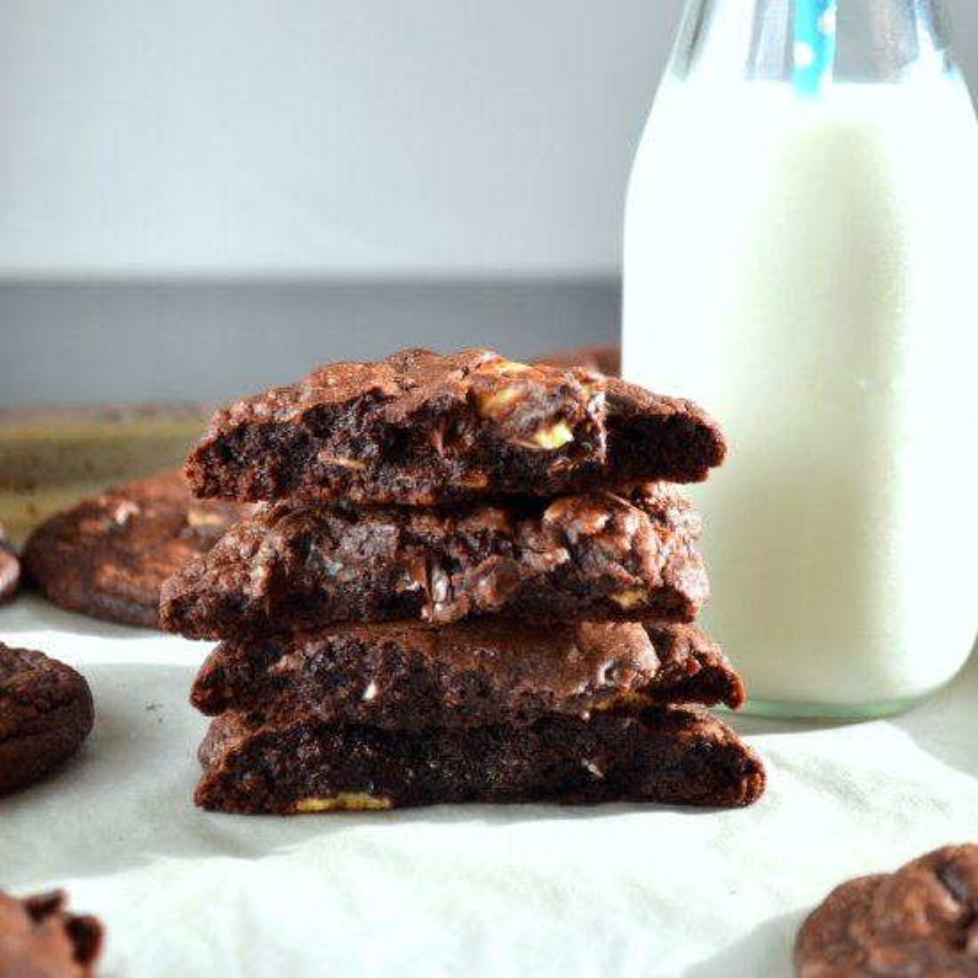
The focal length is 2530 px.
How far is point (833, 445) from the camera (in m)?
0.45
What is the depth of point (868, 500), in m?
0.46
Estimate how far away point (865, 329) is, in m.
0.45
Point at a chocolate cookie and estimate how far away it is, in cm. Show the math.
Location: (479, 761)
Endpoints: (207, 767), (756, 761)
Apparent span = √((756 - 207)² + (767 - 761)²) = 549 px
True span ≈ 9.2 cm
Depth = focal length · true span / apparent span = 2530 · 9.2 / 549 = 42.4 cm
